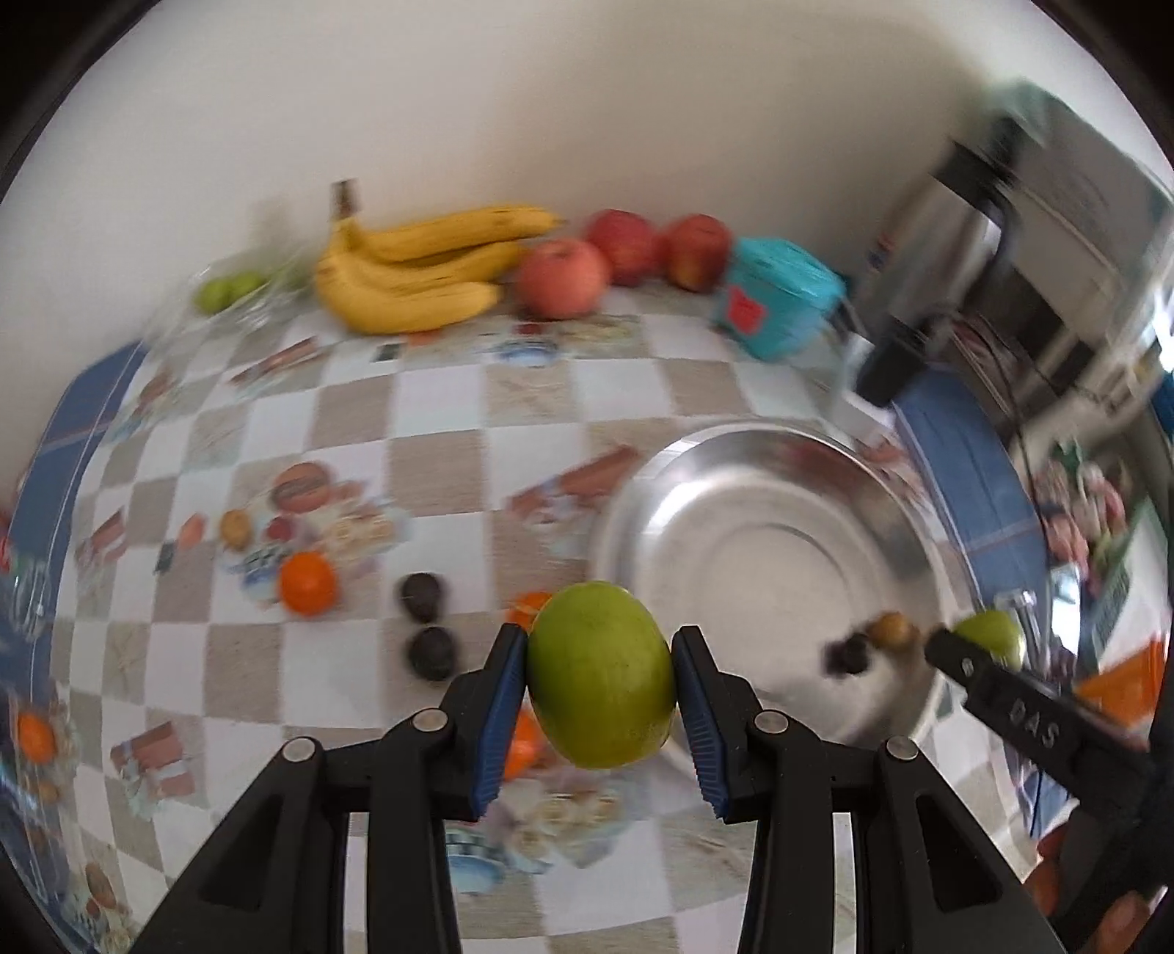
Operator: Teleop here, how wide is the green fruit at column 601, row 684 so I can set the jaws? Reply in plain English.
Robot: Edge to edge, the green fruit at column 601, row 684 spans 3.5 cm.
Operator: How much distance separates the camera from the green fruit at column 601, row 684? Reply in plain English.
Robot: In camera coordinates, the green fruit at column 601, row 684 has a depth of 9.6 cm.
